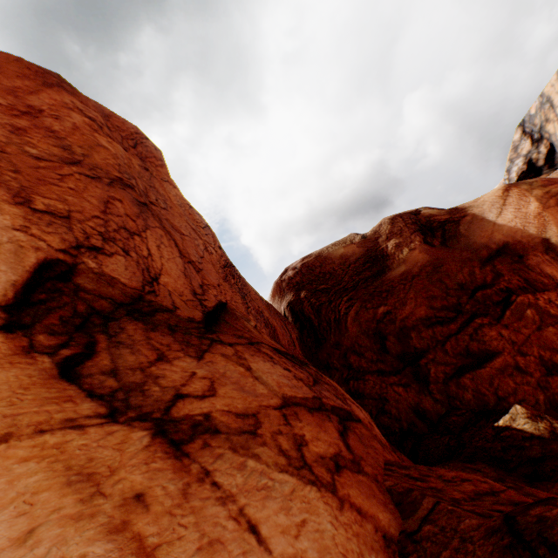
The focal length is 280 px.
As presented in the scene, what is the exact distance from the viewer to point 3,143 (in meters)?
5.12

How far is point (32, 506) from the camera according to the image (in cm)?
180

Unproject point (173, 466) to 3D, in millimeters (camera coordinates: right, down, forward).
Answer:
(-880, 1566, 2336)

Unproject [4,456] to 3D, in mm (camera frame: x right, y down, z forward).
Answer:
(-1952, 1263, 1986)

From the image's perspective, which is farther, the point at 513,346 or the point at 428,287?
the point at 428,287

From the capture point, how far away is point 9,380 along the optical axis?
2.59 metres

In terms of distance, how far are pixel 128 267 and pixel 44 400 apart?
3.12 metres

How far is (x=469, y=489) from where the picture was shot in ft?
10.1

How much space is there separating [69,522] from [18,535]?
0.24 meters

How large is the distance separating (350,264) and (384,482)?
42.5 ft

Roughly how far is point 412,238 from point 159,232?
11.8 m

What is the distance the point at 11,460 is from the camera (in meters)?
1.98

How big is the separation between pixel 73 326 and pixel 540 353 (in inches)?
525

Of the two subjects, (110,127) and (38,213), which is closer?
(38,213)

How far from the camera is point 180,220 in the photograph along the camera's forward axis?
29.7 feet

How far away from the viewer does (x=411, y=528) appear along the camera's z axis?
2684 millimetres

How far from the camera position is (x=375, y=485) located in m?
3.15

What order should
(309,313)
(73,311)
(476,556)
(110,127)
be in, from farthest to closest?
(309,313)
(110,127)
(73,311)
(476,556)

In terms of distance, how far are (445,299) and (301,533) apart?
1150 cm

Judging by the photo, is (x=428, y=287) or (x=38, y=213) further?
(x=428, y=287)

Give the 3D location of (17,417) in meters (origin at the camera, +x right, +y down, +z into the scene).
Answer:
(-2.14, 1.13, 2.28)

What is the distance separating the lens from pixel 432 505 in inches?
108

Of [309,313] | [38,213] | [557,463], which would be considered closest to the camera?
[38,213]
